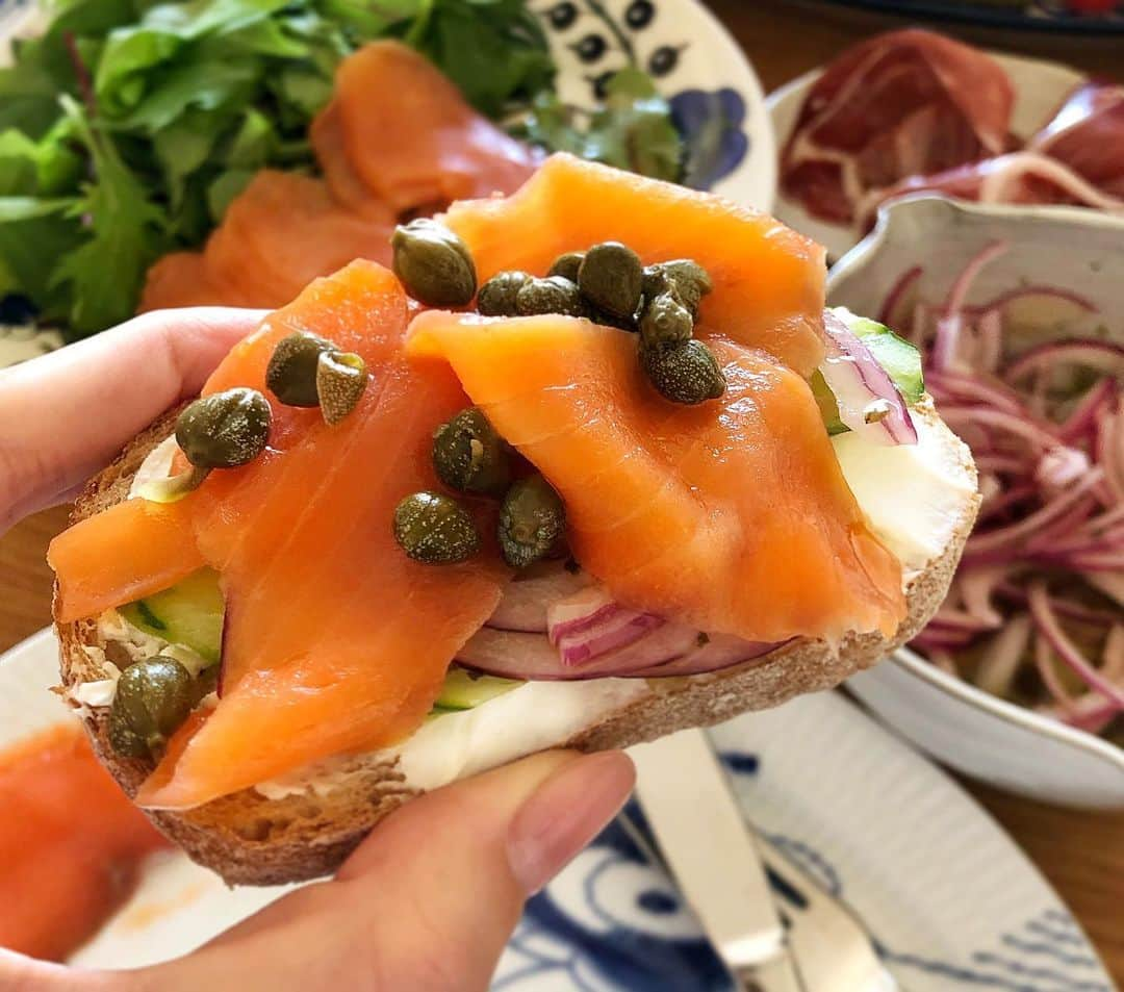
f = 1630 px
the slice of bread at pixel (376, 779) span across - 6.6 centimetres
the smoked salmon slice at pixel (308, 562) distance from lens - 21.3 centimetres
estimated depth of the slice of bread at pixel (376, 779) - 22.4 centimetres
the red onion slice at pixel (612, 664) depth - 22.0 centimetres
